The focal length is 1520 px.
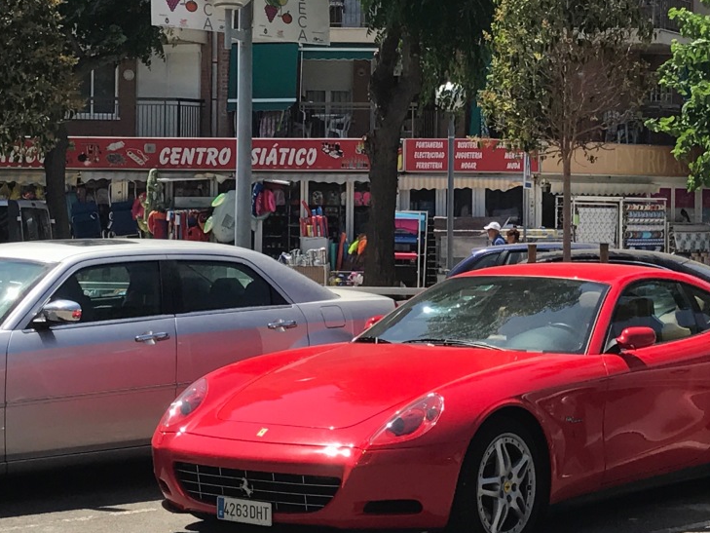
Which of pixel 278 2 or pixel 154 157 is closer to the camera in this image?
pixel 278 2

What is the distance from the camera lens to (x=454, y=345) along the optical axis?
829cm

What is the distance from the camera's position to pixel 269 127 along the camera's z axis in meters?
40.7

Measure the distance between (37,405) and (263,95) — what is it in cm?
3112

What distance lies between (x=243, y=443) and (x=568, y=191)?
718 centimetres

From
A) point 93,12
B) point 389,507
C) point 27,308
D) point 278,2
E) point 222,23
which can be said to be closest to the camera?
point 389,507

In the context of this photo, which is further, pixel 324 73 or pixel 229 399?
pixel 324 73

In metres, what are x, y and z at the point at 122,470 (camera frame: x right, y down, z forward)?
(-1.52, 1.33, 10.15)

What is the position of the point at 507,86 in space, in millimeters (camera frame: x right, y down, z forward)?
(1472, -1737, 14570)

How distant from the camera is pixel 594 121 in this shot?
14724 millimetres

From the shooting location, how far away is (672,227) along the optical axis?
32.6 meters

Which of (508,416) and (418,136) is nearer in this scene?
(508,416)

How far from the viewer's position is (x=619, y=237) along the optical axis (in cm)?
2985

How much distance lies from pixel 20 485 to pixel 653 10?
103 feet

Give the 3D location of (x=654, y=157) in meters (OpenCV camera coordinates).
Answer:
(7.37, -2.68, 36.96)

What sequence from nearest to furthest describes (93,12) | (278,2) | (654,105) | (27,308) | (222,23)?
(27,308) → (222,23) → (278,2) → (93,12) → (654,105)

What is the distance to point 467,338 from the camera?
834 centimetres

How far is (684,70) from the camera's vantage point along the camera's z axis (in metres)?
32.7

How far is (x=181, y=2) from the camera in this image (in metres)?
15.7

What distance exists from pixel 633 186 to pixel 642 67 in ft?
73.8

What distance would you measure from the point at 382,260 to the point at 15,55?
585cm

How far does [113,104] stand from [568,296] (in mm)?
33411

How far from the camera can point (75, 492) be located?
30.6 feet
